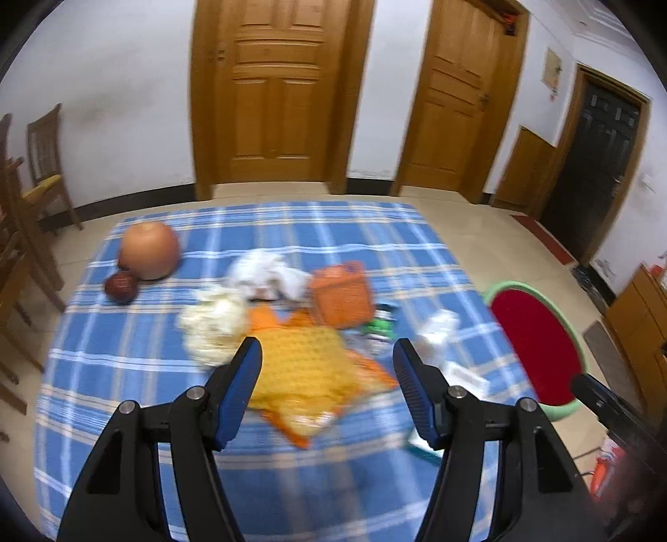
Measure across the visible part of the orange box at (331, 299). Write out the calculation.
Actual span ~ 5.1 cm
Edges: (310, 304), (371, 290)
Apparent span = sqrt((371 - 310)**2 + (304 - 290)**2) = 63 px
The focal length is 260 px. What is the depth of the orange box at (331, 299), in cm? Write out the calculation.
Depth = focal length * actual span / apparent span = 260 * 5.1 / 63 = 21.0 cm
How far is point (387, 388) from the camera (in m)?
0.196
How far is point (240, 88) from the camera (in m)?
1.204
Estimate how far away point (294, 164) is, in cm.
166.8
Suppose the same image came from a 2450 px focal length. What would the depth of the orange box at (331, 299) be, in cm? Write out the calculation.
Depth = focal length * actual span / apparent span = 2450 * 5.1 / 63 = 198.3 cm
